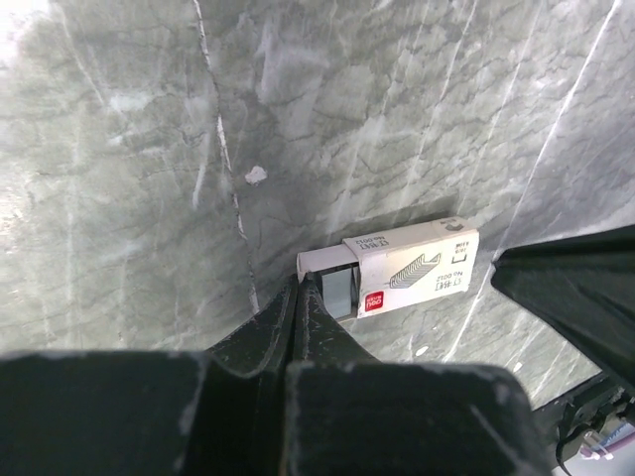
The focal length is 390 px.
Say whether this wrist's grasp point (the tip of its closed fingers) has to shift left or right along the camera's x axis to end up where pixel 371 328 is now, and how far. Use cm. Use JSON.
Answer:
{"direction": "right", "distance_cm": 3.3}

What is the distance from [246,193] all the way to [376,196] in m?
0.054

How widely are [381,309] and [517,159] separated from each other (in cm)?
9.8

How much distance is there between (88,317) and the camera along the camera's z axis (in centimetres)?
12.7

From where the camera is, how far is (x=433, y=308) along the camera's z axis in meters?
0.203

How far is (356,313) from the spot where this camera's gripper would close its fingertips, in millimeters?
27

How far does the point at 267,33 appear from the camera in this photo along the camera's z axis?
113 mm

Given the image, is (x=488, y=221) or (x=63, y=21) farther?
(x=488, y=221)

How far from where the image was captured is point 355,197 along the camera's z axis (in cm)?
15.2

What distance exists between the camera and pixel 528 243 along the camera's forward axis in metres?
0.214

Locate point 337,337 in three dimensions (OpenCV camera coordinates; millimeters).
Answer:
(5, 22, 88)

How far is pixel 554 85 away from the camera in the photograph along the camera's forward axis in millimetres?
171

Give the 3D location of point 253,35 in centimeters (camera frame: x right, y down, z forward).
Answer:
(-1.8, -6.0, 11.2)

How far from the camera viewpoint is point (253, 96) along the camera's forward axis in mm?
119

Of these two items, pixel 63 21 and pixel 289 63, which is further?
pixel 289 63

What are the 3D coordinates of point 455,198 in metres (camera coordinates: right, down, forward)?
(0.063, -0.019, 0.175)

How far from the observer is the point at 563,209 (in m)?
0.215

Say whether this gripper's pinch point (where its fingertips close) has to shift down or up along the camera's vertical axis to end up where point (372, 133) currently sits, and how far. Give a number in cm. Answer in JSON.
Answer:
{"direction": "up", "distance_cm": 5.7}

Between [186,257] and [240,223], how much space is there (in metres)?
0.022

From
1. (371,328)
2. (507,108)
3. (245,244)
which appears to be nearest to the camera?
(245,244)

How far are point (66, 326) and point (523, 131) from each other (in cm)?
19.8

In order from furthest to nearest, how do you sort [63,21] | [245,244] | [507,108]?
[507,108]
[245,244]
[63,21]

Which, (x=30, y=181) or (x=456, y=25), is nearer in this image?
(x=30, y=181)

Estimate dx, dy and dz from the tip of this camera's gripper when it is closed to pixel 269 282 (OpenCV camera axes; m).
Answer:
(-0.012, -0.001, 0.003)

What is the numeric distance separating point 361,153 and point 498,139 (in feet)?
0.230

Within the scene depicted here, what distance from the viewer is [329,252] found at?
15.0cm
